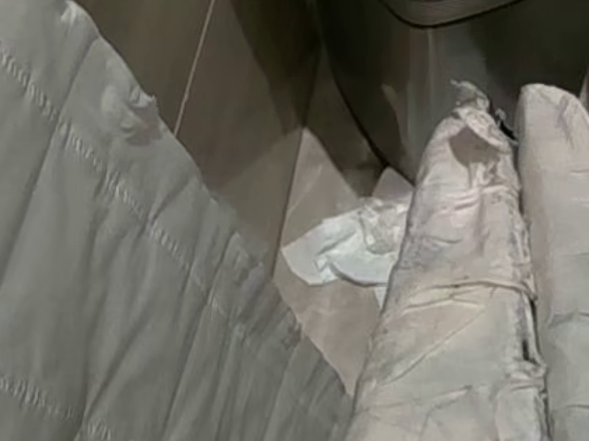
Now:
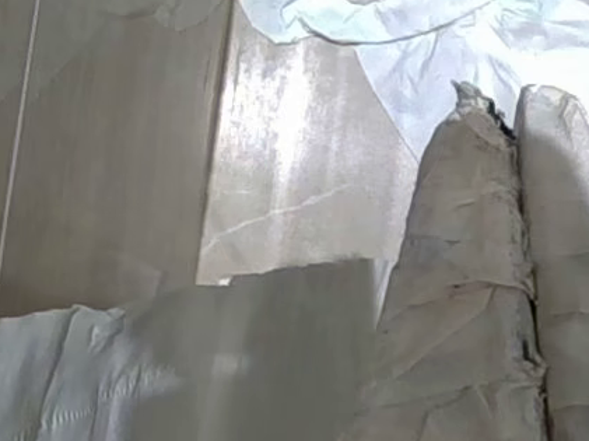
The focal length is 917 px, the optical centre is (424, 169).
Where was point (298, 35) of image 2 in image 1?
[328, 278]
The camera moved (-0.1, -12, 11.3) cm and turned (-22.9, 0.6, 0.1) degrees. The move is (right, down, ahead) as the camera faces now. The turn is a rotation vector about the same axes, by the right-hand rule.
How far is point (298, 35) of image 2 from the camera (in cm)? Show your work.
Same point in image 1: (328, 278)
Lens distortion: small
Without the rotation = (328, 278) rotated by (22.9, -0.6, -0.1) degrees = (315, -96)
Parallax in y = -96 - 35 = -131 px
Pixels from centre = -96 - 169 = -265 px
Depth = (focal length × move down - pixels from centre × move ahead) / parallax = (917 × (-12) - (-265) × 11.3) / (-131) = (-11004 - (-2994.5)) / (-131) = -8009.5 / (-131) = 61.1 cm
